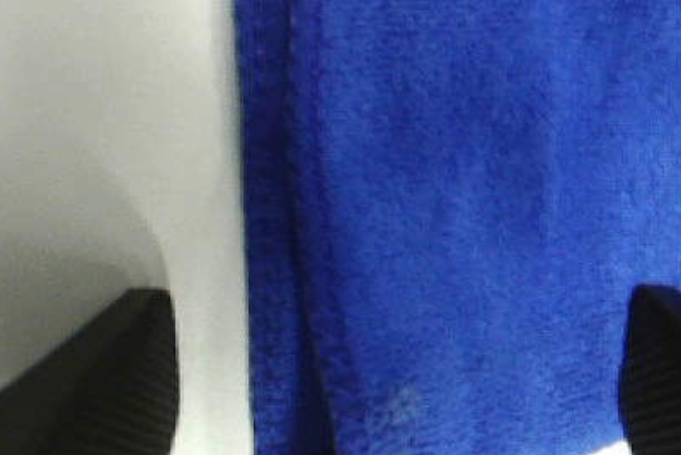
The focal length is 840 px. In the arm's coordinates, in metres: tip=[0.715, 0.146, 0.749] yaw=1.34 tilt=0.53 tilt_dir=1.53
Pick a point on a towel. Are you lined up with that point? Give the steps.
Towel: pixel (593, 23)
Where the gripper would land: (361, 314)
Offset right in the picture ≈ 0.053 m
Offset up in the picture ≈ 0.041 m
Picture right, in the arm's axes = (cos(yaw), sin(yaw)) = (cos(1.34), sin(1.34)) = (0.229, 0.973)
Picture up, in the arm's axes = (-sin(yaw), cos(yaw)) = (-0.973, 0.229)
Move = offset right · picture right + offset up · picture up = 0.053 · (0.229, 0.973) + 0.041 · (-0.973, 0.229) = (-0.028, 0.061) m
New position = tip + move = (0.715, 0.146) + (-0.028, 0.061) = (0.687, 0.207) m
Length of the move = √((-0.028)² + 0.061²) = 0.067 m
Lined up (within 0.02 m)? 0.067 ≥ 0.02, so no
